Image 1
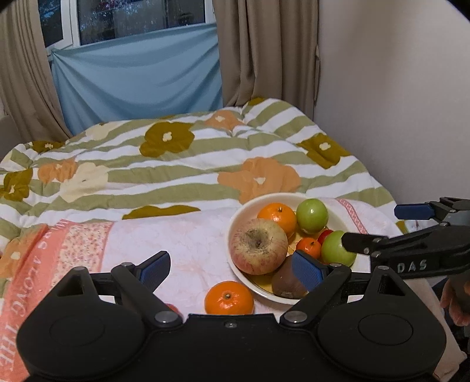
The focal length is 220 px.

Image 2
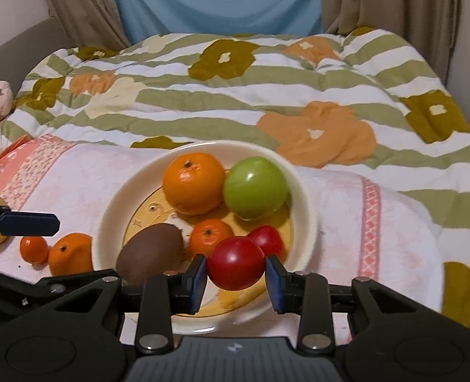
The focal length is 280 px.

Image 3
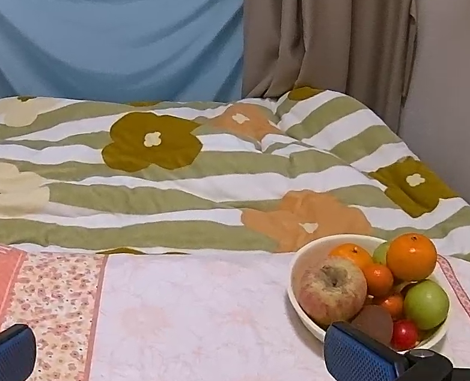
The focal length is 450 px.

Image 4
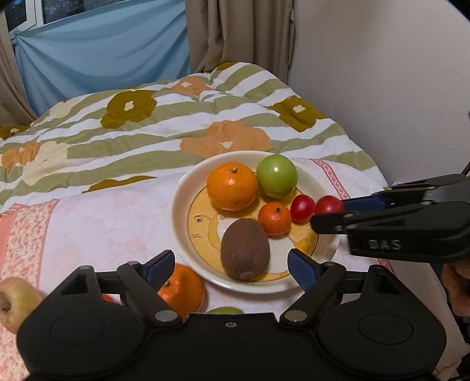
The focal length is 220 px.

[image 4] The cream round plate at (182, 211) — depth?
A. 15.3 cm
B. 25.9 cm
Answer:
B.
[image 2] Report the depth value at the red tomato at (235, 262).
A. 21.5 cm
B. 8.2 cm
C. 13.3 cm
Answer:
C.
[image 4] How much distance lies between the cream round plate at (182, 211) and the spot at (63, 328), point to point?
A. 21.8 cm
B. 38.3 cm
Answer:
A.
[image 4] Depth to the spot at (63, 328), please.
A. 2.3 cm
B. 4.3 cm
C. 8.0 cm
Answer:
B.
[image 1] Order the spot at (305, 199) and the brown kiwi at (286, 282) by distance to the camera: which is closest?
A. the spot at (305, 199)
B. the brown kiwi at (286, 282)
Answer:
B.
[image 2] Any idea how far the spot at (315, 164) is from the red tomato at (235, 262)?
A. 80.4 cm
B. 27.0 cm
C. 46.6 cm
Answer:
C.
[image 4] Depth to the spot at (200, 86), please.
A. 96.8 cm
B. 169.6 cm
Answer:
A.
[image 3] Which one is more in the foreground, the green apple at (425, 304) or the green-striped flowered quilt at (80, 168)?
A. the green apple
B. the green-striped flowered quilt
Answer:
A.
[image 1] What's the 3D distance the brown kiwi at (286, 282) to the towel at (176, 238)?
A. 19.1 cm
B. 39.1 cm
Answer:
A.
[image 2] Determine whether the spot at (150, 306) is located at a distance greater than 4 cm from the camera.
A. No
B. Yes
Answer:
B.
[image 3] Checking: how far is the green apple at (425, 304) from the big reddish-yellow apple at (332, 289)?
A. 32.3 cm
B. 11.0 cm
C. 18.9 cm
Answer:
B.
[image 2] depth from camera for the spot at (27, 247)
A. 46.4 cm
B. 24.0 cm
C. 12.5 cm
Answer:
B.
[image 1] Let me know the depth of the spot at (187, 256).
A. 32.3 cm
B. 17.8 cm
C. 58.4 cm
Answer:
A.
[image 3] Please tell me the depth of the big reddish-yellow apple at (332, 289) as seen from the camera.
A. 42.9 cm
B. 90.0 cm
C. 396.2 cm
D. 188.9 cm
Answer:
A.
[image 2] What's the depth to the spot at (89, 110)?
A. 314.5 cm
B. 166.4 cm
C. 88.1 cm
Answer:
C.
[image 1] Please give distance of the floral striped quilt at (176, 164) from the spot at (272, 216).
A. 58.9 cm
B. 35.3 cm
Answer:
A.
